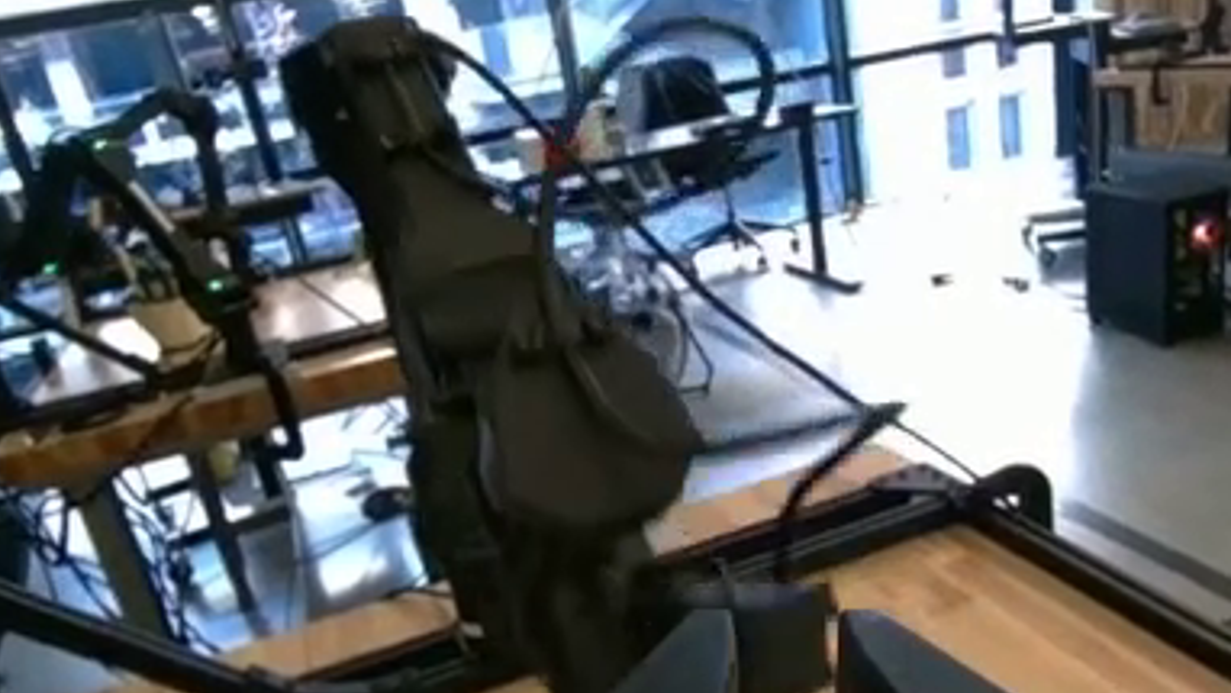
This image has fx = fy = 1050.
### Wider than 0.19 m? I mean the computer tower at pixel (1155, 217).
yep

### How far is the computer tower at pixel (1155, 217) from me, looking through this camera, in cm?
Depth: 333.0 cm.

